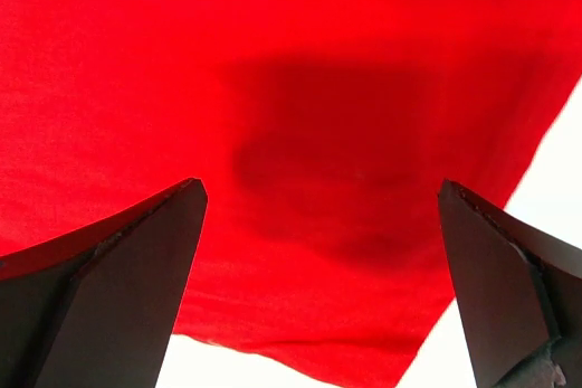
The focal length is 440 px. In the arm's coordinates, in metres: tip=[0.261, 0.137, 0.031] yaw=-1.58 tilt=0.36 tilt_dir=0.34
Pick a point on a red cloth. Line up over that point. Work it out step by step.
Red cloth: at (321, 43)
Going straight down, the gripper lands at: (330, 159)
Offset right in the picture ≈ -0.002 m
Offset up in the picture ≈ 0.046 m
Picture right, in the arm's axes = (cos(yaw), sin(yaw)) = (cos(-1.58), sin(-1.58)) = (-0.009, -1.000)
Picture up, in the arm's axes = (-sin(yaw), cos(yaw)) = (1.000, -0.009)
Move = offset right * picture right + offset up * picture up = -0.002 * (-0.009, -1.000) + 0.046 * (1.000, -0.009) = (0.046, 0.002) m
Goal = tip + move = (0.261, 0.137) + (0.046, 0.002) = (0.307, 0.139) m
Distance to move = sqrt(0.046^2 + 0.002^2) = 0.046 m
Lined up before the move (within 0.02 m)? 0.046 >= 0.02, so no
